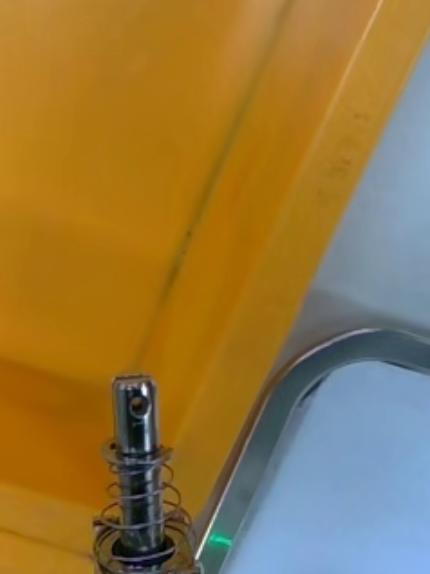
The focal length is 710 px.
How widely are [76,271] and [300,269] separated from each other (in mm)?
92

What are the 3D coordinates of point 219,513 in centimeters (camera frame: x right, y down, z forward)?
(0.1, 8.1, 25.1)

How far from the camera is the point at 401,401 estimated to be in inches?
10.89

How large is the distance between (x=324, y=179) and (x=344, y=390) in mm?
118

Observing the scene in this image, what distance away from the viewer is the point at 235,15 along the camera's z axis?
22.4cm

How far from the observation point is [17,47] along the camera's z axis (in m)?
0.217

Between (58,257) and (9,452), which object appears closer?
(9,452)

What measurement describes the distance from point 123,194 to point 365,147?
0.091 m

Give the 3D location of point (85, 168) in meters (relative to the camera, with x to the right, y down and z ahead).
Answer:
(-0.043, -0.039, 0.233)

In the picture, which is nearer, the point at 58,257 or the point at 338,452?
the point at 58,257

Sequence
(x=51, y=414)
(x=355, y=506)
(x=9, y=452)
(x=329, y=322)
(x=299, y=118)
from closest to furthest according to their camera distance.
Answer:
(x=299, y=118) → (x=9, y=452) → (x=51, y=414) → (x=329, y=322) → (x=355, y=506)

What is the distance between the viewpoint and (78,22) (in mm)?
218

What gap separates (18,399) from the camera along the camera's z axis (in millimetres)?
235

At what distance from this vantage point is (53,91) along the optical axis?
0.223 meters

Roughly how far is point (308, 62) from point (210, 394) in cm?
9.4

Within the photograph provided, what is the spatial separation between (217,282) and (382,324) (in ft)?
0.291

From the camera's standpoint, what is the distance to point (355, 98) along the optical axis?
17.1 cm

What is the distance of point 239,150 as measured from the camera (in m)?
0.233

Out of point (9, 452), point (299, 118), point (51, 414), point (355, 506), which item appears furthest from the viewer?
point (355, 506)

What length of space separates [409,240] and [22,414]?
14.7 centimetres

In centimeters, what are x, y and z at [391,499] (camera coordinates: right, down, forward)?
(7.1, 8.6, 29.2)

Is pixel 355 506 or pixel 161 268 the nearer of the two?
pixel 161 268

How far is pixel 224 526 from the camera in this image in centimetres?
25.4
